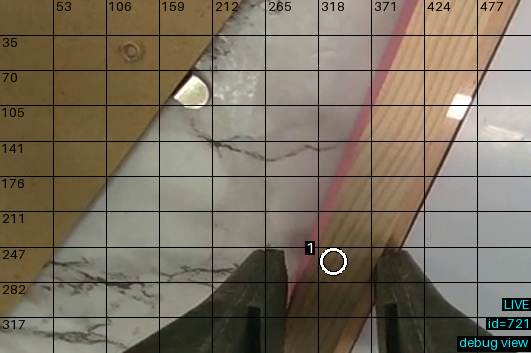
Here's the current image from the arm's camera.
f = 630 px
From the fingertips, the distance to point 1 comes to 0.5 centimetres.
